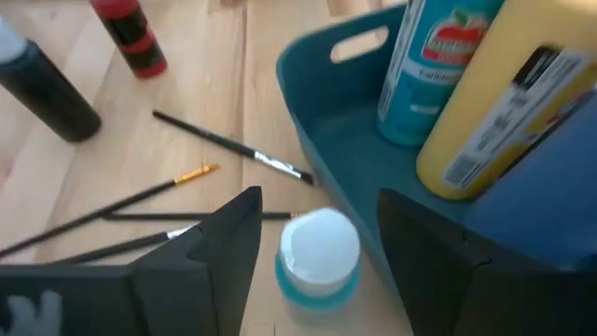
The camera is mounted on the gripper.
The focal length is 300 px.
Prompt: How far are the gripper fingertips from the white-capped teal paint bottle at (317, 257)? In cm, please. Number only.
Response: 1.5

